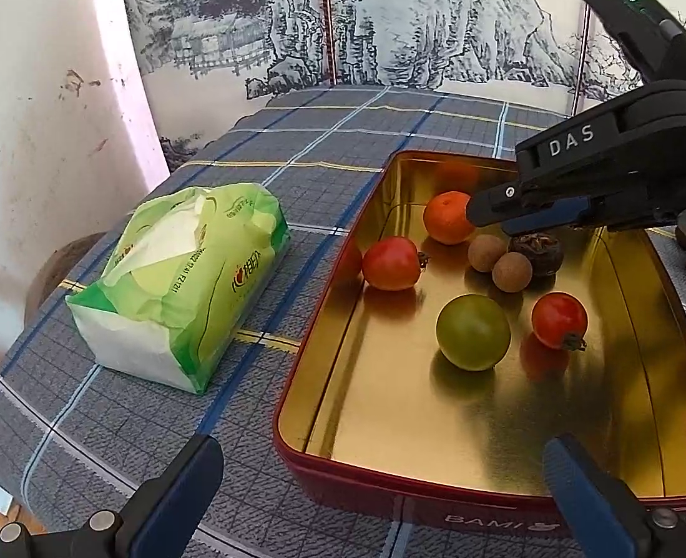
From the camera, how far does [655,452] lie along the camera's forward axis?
131mm

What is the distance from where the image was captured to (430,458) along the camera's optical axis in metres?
0.152

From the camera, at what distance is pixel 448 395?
174mm

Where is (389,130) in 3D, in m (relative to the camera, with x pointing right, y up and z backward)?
(0.053, 0.185, -0.452)

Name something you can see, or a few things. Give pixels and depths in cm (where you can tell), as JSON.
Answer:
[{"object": "orange mandarin", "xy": [449, 215], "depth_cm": 24.5}, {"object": "green tissue pack", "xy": [180, 287], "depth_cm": 17.5}, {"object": "tin", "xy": [323, 350]}, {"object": "green tomato", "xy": [472, 332], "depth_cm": 16.7}]

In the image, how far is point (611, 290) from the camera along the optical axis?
0.217m

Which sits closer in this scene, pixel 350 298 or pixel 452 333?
pixel 452 333

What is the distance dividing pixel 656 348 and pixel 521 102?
66.3 cm

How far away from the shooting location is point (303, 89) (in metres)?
0.675

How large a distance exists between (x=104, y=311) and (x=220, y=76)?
76.6 cm

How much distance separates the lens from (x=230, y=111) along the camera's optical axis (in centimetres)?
81.3

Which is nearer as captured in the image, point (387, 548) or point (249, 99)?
point (387, 548)

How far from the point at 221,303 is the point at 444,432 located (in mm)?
126

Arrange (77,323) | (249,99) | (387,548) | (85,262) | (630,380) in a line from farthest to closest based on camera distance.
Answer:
(249,99) > (85,262) > (77,323) > (630,380) > (387,548)

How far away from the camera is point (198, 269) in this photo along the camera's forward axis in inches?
7.18

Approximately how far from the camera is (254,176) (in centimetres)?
38.6

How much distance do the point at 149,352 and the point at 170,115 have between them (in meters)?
0.879

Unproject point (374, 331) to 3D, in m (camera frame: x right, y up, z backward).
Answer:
(0.017, -0.029, -0.210)
